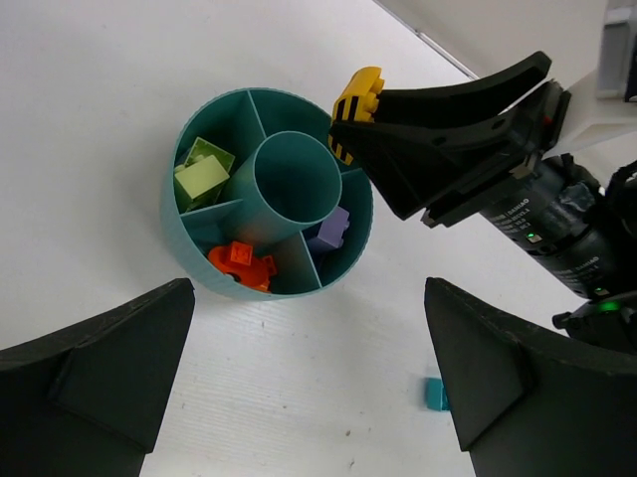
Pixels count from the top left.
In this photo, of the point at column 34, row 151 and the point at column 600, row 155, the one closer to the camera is the point at column 34, row 151.
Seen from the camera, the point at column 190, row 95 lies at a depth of 34.5 centimetres.
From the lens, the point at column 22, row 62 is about 28.6 centimetres away.
